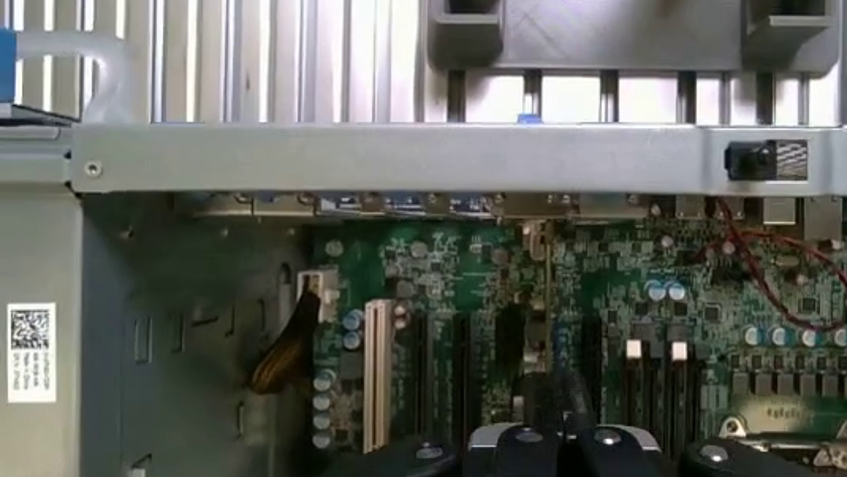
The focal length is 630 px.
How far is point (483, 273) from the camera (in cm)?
30.4
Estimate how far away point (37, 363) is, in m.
0.158
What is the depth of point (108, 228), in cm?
16.8
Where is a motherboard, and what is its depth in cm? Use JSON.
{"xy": [713, 319], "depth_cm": 29.8}
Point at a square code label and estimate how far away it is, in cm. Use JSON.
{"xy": [29, 328], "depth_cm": 15.8}
